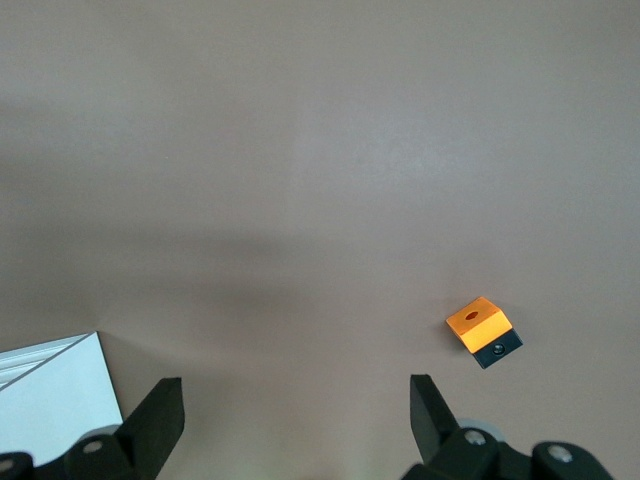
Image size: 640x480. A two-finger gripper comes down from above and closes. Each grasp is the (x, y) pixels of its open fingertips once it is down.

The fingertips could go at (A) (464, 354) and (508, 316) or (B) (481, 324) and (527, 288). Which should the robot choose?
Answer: A

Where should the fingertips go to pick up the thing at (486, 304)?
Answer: [[459, 348], [508, 317]]

